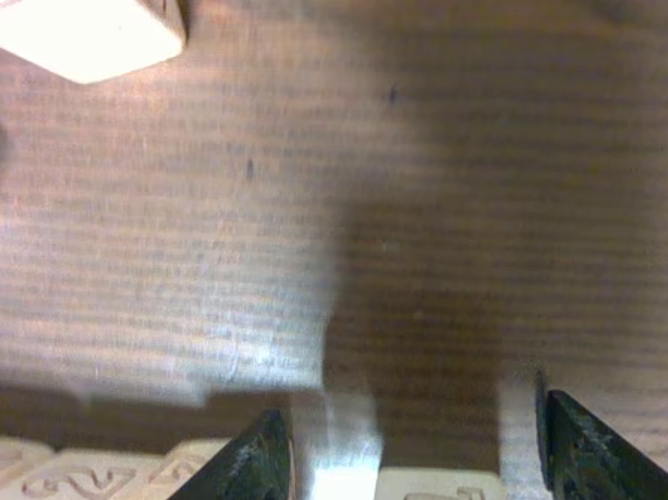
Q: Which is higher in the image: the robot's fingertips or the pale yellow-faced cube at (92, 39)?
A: In the image, the pale yellow-faced cube at (92, 39) appears higher than the robot's fingertips.
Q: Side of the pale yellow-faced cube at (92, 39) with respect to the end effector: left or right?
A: It's left for the pale yellow-faced cube at (92, 39).
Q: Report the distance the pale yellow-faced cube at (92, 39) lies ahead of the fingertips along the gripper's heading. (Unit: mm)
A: Something like 38mm.
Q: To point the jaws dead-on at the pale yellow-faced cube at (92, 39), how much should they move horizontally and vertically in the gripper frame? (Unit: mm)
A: You'd move 64mm left and 73mm up.
